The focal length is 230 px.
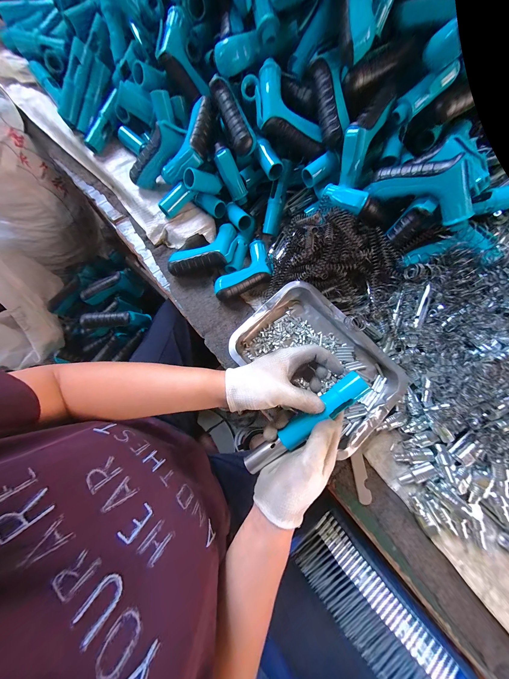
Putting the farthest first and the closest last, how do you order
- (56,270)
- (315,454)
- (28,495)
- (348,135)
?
(56,270) → (348,135) → (315,454) → (28,495)

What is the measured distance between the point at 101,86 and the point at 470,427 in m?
0.86

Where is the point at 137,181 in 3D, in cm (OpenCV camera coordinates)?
(-21.6, -29.1, 41.7)

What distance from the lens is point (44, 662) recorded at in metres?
0.12

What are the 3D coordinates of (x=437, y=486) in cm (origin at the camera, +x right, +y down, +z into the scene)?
(26.6, 21.3, 32.9)

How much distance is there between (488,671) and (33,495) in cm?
57.4

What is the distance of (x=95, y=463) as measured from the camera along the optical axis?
21.5 centimetres

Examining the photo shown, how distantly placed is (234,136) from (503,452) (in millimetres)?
614

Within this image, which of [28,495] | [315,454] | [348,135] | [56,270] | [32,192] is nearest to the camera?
[28,495]

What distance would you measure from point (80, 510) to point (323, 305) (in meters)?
0.39

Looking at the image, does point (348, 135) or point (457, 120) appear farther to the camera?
point (457, 120)

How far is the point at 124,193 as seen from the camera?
0.45m

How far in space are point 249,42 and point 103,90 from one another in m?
0.29

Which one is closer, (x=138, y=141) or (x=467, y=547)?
(x=467, y=547)

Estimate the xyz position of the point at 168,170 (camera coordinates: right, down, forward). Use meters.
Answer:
(-0.150, -0.294, 0.394)

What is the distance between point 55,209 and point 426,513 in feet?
3.26

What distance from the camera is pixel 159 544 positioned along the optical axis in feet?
0.70

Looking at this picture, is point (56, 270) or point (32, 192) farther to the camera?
point (56, 270)

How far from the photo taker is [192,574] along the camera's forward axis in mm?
212

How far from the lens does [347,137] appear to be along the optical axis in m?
0.32

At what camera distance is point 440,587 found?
0.31 metres

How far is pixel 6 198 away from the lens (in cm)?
50.8

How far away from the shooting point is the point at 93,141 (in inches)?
17.31
